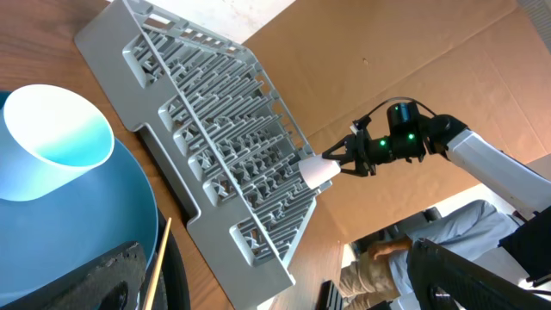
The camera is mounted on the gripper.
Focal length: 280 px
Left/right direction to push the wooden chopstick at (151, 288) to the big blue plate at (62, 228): left.
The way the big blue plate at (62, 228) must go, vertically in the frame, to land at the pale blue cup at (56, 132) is up.
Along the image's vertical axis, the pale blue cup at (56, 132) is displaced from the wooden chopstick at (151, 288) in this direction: up.
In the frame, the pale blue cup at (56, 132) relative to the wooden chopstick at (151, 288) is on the left.
